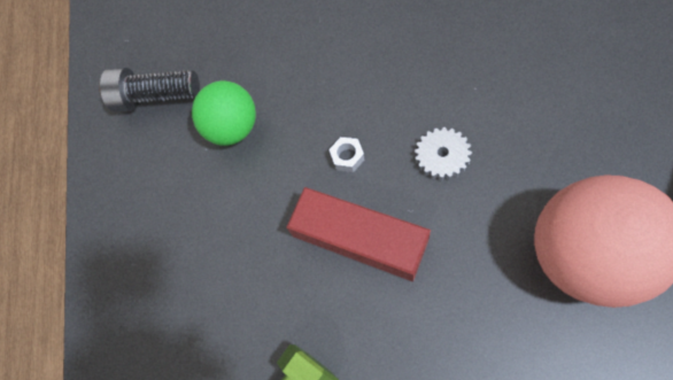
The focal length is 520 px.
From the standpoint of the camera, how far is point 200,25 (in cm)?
40.7

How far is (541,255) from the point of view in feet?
0.911

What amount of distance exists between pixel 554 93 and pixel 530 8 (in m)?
0.067

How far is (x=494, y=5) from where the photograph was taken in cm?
37.8

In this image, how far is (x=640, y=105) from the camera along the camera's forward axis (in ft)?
1.112

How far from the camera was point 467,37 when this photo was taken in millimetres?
372

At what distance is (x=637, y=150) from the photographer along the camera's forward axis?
32.9 centimetres

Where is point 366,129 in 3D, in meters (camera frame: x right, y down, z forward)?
(0.020, -0.041, 0.356)

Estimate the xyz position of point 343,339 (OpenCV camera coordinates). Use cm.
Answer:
(0.4, 8.9, 30.8)

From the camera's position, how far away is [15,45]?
4.216 ft

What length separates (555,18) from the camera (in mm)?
368

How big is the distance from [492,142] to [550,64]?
2.63 inches
